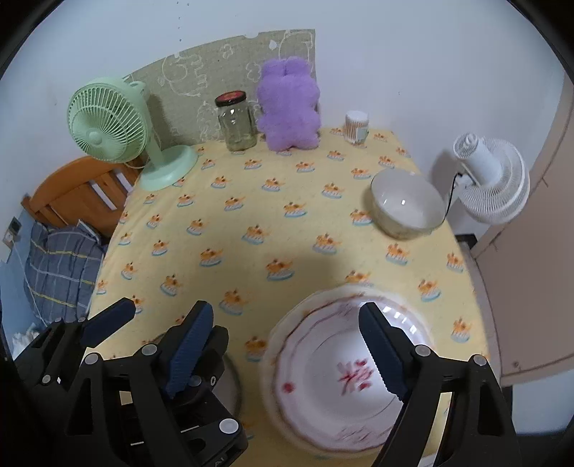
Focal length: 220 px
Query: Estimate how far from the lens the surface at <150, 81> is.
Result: Approx. 14.1 in
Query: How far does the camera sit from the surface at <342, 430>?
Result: Approx. 6.8 in
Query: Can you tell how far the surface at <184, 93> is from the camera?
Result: Approx. 16.2 in
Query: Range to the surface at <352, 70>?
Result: Approx. 15.1 in
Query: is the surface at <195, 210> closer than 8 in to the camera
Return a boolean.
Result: False
